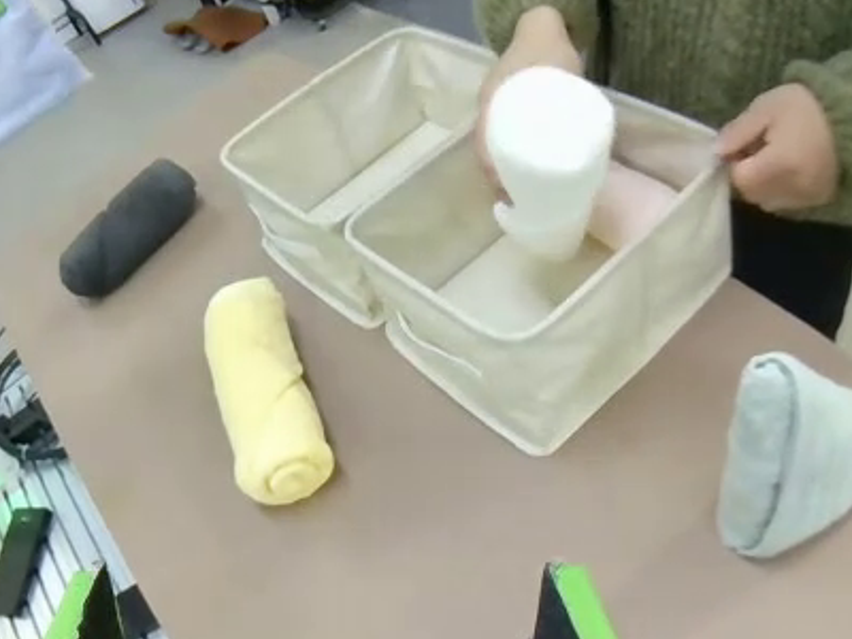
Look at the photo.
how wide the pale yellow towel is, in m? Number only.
0.076

